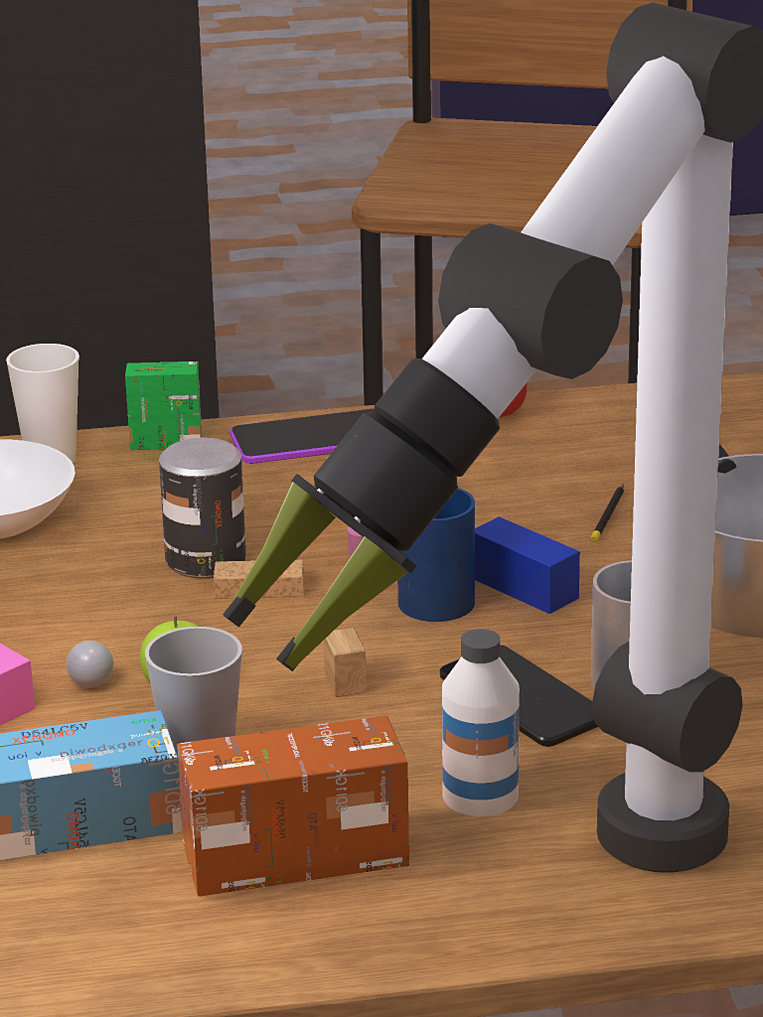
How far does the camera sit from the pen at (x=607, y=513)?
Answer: 2.44 metres
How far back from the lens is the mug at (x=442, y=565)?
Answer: 2.26 metres
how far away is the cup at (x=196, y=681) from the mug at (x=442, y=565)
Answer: 0.33 metres
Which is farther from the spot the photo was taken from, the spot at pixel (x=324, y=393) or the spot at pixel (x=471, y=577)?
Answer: the spot at pixel (x=324, y=393)
